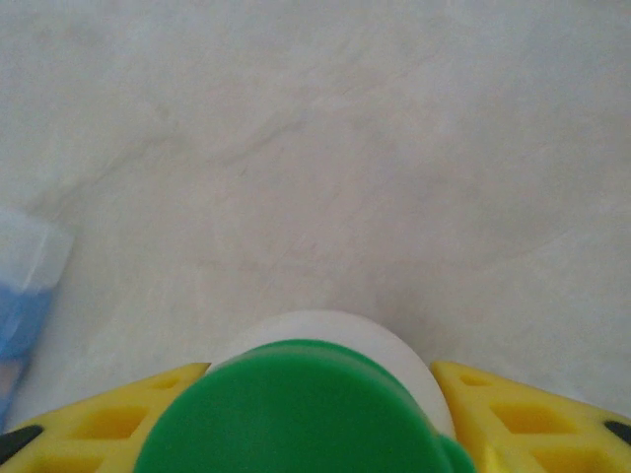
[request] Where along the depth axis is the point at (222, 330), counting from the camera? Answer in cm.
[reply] Maybe 16.1 cm.
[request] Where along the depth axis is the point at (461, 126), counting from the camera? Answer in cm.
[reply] Maybe 15.4 cm.
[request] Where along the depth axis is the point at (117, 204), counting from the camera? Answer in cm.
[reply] Maybe 18.0 cm.
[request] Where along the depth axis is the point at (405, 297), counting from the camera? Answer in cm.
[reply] Maybe 14.9 cm.
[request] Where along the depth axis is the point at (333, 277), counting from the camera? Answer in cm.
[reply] Maybe 15.5 cm.
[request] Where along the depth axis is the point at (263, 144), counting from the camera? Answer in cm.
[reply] Maybe 17.0 cm.
